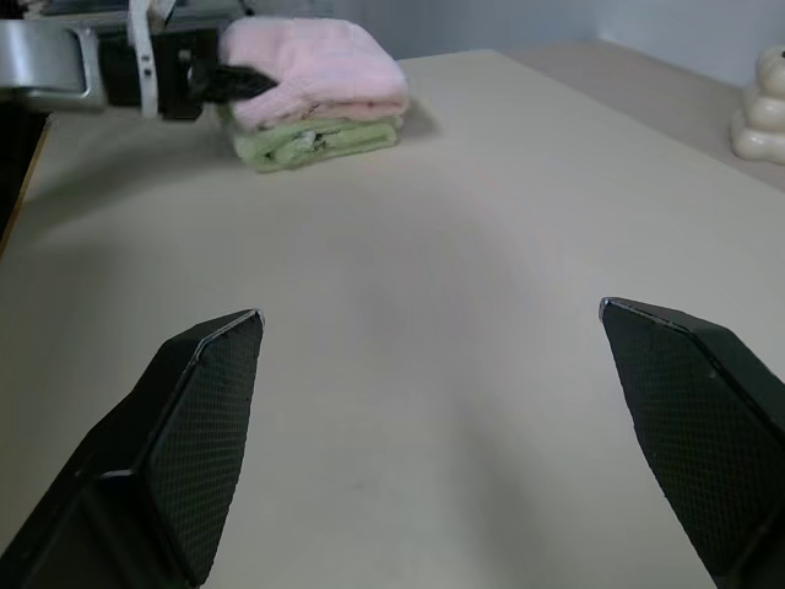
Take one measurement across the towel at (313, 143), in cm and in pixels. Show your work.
Physical span ≈ 13.8 cm
Endpoints: (233, 140), (384, 147)
Apparent span = sqrt((384 - 233)^2 + (147 - 140)^2) = 151 px
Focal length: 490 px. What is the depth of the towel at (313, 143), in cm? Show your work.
Depth = focal length * physical span / apparent span = 490 * 13.8 / 151 = 44.8 cm
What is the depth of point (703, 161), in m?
0.44
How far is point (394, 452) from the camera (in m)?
0.22
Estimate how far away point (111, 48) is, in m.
0.35
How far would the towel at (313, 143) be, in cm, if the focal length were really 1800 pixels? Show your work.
Depth = focal length * physical span / apparent span = 1800 * 13.8 / 151 = 164.5 cm
